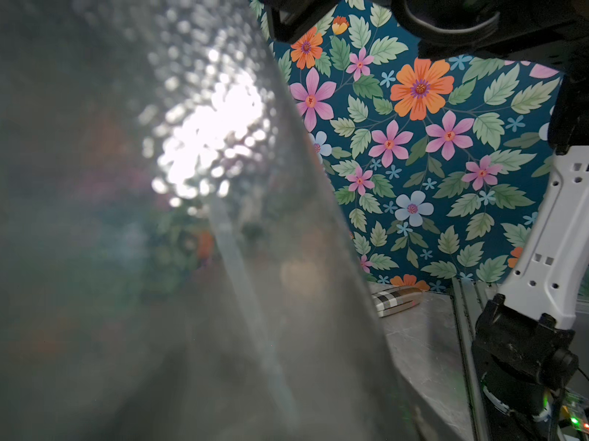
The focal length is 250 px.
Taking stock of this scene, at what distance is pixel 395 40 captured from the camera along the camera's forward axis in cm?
53.4

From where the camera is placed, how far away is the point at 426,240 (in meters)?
0.643

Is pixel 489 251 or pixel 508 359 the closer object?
pixel 508 359

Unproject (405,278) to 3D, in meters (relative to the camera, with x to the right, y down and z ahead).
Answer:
(0.304, 0.149, 0.697)

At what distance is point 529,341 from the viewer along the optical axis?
11.72 inches

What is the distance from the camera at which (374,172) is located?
0.636 metres

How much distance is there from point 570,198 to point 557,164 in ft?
0.138

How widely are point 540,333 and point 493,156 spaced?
1.224ft

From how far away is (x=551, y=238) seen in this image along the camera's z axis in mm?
298

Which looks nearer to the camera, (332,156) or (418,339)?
(418,339)

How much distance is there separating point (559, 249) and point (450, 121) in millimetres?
343

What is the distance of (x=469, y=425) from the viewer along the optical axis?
363mm

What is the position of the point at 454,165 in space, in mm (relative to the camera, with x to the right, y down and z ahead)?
(352, -113, 569)

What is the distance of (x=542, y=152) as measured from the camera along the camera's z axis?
0.506 meters

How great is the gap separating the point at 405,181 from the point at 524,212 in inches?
9.37

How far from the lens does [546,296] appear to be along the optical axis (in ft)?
0.957

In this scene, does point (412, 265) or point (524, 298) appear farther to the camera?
point (412, 265)
